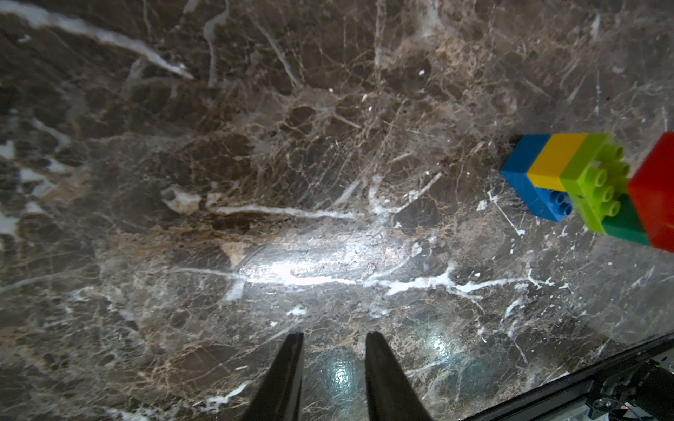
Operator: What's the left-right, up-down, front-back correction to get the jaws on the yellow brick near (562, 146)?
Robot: Approximately 149 mm right, 54 mm up and 92 mm forward.
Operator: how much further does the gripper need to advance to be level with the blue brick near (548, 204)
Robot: 95 mm from the fingertips.
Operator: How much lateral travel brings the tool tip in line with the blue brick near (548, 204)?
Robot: Just about 160 mm right.
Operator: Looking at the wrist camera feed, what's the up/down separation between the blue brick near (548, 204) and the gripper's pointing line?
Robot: Offset is 13 mm up.
